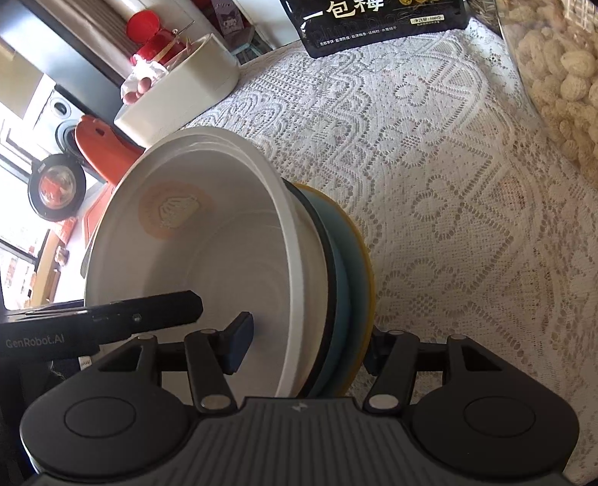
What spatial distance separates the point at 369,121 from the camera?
0.831ft

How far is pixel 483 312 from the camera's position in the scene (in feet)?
0.47

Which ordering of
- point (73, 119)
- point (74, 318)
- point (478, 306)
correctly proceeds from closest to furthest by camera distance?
point (74, 318), point (478, 306), point (73, 119)

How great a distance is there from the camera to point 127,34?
0.98 metres

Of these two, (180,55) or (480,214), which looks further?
(180,55)

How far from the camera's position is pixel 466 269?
160 mm

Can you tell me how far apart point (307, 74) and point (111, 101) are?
1510 millimetres

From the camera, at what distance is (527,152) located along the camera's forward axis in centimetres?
16.2

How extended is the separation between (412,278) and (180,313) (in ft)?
0.47

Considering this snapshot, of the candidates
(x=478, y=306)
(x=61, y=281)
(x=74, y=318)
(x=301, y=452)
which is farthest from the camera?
(x=61, y=281)

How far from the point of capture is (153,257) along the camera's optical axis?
15.5 centimetres

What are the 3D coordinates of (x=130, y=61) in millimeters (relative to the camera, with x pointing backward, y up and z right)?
(-1053, 946, -868)

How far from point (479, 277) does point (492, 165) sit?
0.09 meters

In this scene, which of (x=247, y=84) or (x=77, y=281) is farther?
(x=77, y=281)

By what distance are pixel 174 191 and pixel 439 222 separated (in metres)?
0.17

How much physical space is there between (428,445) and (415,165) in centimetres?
21.0

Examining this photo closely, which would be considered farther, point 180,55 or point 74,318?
point 180,55

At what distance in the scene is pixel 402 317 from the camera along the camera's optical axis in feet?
0.55

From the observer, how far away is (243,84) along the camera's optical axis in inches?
16.60

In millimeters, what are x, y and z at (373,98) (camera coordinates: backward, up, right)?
(-263, 151, 77)

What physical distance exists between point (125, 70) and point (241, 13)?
80.2 cm

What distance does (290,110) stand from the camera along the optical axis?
12.57 inches

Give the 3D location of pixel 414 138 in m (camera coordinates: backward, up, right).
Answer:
(-0.220, 0.091, 0.100)
